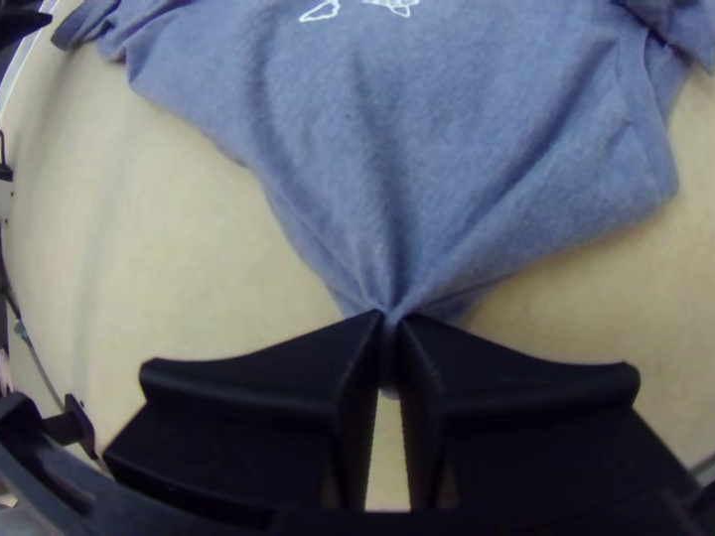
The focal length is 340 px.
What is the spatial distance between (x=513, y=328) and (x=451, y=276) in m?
0.037

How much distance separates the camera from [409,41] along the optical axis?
11.7cm

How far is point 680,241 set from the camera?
9.6cm

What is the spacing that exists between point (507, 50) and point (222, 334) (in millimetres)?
180

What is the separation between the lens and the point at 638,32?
89mm

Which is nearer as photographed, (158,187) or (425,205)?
(425,205)

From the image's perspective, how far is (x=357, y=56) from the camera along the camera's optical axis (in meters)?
0.120

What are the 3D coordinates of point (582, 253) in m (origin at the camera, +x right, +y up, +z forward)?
(0.086, 0.003, 0.111)

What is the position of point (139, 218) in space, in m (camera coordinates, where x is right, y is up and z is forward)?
(-0.131, 0.025, 0.172)

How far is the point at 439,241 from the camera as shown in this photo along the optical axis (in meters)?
0.113

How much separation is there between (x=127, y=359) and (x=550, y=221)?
0.789 feet

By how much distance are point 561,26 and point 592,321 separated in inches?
5.05

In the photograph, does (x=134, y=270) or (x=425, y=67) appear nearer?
(x=425, y=67)

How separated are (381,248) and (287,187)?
0.144ft

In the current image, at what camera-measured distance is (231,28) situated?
0.133 metres

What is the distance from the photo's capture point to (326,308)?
0.455 feet

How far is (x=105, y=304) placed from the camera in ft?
0.604

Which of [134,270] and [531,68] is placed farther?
[134,270]

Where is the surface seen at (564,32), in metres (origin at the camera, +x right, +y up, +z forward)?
(0.088, 0.100, 0.100)

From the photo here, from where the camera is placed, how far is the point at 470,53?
0.113m
